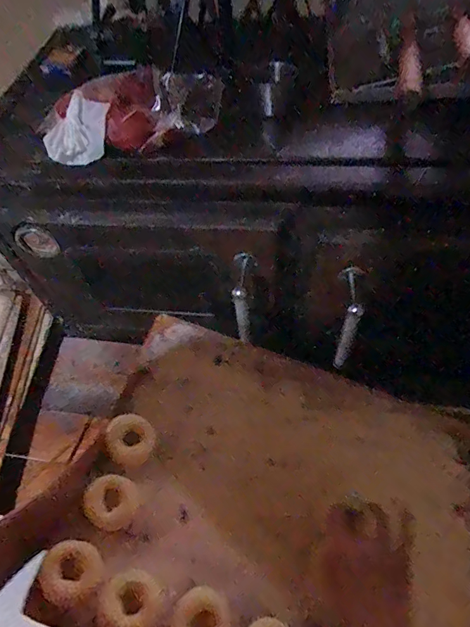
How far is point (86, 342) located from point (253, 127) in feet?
2.40

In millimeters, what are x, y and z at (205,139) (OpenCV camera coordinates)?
(-49, -290, 674)

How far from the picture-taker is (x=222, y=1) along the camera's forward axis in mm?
553

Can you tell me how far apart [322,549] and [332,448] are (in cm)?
13.8

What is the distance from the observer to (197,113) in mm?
631

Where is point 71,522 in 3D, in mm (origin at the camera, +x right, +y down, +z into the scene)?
(-207, 265, 513)

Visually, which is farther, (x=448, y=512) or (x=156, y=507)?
(x=448, y=512)

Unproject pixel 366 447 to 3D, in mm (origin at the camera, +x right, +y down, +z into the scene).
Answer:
(205, 209, 632)

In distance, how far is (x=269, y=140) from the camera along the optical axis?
681mm

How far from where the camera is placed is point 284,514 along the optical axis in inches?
22.22

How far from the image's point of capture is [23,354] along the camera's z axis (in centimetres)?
100.6

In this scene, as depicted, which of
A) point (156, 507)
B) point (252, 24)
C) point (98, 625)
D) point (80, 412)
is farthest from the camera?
point (80, 412)

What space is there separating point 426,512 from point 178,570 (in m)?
0.37

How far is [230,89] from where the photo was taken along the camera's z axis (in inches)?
25.14

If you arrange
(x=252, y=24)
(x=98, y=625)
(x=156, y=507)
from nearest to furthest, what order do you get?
(x=98, y=625)
(x=156, y=507)
(x=252, y=24)

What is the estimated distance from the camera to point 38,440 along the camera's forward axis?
0.99 meters

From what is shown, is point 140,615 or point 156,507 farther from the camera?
point 156,507

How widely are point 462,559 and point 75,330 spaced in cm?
95.6

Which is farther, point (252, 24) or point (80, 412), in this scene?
point (80, 412)

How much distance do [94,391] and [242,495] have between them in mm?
614

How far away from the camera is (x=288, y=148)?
0.66 meters

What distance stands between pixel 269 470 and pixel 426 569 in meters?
0.25

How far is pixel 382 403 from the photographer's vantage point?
0.68 m
